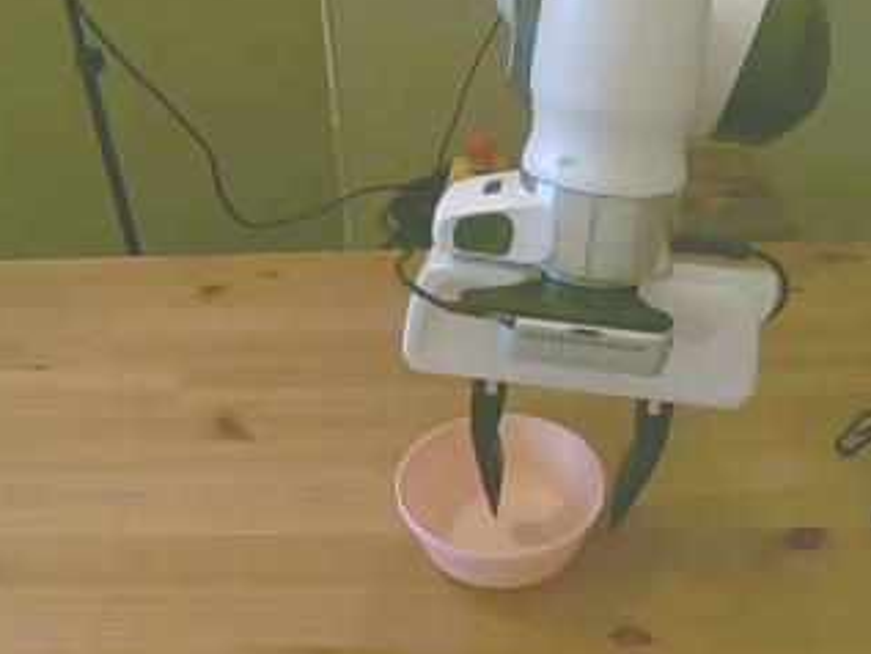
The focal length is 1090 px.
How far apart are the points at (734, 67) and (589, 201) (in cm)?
12.6
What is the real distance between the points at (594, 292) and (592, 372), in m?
0.06
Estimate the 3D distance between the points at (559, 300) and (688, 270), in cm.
7.1
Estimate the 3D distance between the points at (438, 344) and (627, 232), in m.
0.13
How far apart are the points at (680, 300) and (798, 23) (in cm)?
16.3
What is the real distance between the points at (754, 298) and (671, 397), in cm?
7.6
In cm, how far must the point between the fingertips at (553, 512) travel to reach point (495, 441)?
6.6
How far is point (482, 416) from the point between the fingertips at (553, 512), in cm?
8.4
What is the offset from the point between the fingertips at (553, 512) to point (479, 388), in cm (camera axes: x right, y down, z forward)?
-4.7, -7.9, -4.2
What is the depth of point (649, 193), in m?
0.55
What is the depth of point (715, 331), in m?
0.59
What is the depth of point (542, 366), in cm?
61.0
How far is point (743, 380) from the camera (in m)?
0.60
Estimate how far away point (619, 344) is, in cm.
59.9
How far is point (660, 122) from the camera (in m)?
0.53
